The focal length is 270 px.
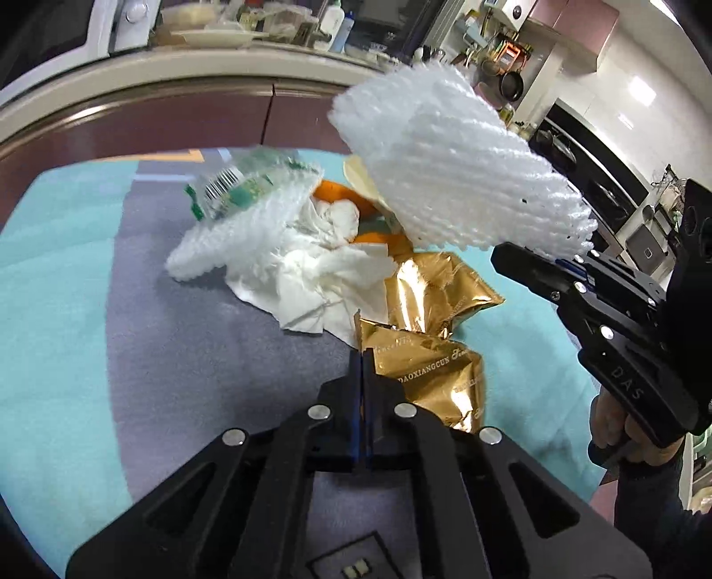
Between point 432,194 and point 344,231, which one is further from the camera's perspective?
point 344,231

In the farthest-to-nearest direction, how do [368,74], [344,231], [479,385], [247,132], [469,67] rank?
[469,67]
[368,74]
[247,132]
[344,231]
[479,385]

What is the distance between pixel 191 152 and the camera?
0.210m

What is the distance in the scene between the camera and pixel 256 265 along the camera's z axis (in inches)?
5.36

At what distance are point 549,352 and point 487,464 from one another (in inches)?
9.47

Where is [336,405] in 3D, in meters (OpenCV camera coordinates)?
(-0.007, 0.038, 0.082)

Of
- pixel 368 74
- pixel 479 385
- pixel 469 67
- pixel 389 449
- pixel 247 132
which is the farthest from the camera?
pixel 469 67

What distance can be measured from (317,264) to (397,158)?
8.4 centimetres

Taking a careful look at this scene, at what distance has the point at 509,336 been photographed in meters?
0.218

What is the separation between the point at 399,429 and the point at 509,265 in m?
0.097

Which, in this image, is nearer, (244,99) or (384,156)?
(384,156)

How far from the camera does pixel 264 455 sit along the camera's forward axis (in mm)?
63

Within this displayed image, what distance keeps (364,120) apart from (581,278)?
120mm

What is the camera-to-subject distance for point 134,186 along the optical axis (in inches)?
6.35

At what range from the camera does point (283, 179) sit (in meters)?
0.151

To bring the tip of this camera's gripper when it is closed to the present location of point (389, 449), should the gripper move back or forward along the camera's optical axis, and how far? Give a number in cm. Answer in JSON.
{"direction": "back", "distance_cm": 6.5}

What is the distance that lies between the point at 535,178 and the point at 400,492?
0.147m

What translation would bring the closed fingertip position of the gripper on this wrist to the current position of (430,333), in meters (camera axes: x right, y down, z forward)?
(0.048, -0.005, 0.045)

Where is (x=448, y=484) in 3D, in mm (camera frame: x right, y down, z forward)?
(20, 44, 47)

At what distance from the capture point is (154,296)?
0.125 m

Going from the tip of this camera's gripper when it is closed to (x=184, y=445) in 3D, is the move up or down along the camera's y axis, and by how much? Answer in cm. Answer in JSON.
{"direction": "down", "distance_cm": 3.6}

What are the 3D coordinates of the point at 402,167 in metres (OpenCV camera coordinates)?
(0.014, -0.037, 0.078)

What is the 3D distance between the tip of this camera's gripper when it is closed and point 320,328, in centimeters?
2.9

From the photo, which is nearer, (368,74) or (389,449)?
(389,449)

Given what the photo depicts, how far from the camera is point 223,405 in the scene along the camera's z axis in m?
0.110

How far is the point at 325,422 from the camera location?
0.073 m

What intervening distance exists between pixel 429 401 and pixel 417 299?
0.083 m
